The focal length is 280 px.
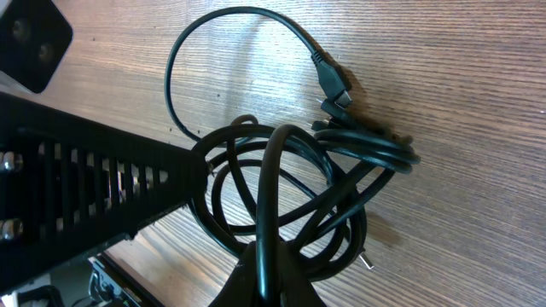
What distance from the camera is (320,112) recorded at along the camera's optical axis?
0.774ft

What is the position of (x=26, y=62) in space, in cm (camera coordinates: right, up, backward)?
(-11.4, 4.3, -12.9)

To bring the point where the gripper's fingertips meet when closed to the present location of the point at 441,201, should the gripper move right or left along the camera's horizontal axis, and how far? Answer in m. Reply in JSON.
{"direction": "right", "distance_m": 0.121}

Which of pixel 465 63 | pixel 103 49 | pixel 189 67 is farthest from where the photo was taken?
pixel 103 49

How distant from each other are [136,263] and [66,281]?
7.755 feet

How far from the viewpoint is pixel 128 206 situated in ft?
0.348

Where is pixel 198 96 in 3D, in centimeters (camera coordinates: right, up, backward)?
(-8.3, 6.5, -31.9)

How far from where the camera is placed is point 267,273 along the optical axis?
0.226 ft

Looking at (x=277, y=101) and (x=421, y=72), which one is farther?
(x=277, y=101)

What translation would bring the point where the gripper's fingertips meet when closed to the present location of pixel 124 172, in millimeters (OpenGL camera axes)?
(-58, 27, -15)

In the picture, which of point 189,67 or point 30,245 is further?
point 189,67

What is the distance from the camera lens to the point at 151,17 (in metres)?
0.347

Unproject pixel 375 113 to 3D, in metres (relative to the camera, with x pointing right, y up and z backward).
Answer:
(0.080, 0.030, -0.210)

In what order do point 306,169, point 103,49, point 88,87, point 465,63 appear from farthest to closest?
point 88,87 → point 103,49 → point 306,169 → point 465,63

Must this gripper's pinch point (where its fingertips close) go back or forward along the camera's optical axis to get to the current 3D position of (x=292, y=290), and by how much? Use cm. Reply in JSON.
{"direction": "back", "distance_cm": 3.4}

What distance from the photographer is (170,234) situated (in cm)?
39.5

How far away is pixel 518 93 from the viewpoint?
0.162 metres

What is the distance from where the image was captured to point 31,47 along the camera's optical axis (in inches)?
5.07

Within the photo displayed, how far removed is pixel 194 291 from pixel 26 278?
1.096 feet

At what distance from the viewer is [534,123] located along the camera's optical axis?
16.0 centimetres

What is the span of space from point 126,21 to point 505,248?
0.473 meters

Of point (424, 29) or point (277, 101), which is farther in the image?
point (277, 101)

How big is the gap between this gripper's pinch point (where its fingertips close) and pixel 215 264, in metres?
0.282

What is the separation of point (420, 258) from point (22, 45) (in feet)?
0.894

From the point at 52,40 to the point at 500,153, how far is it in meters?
0.262

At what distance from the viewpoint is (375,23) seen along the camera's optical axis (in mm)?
201

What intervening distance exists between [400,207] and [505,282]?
76 mm
